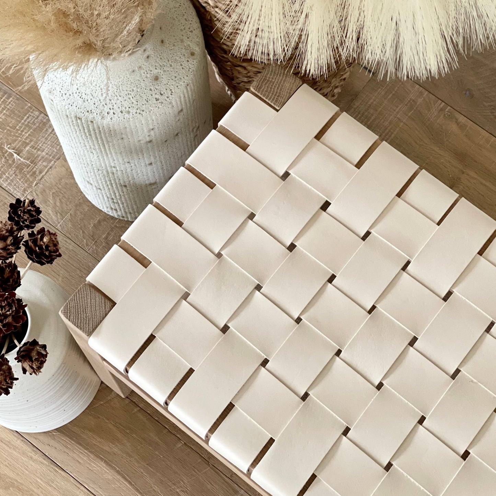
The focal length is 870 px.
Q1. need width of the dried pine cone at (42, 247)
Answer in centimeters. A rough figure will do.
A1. 4 centimeters

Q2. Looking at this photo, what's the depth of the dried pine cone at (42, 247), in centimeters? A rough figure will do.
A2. 100 centimeters

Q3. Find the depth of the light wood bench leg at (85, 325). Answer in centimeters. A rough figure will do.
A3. 100 centimeters

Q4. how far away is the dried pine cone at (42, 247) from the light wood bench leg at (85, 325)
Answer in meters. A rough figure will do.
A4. 0.10 meters

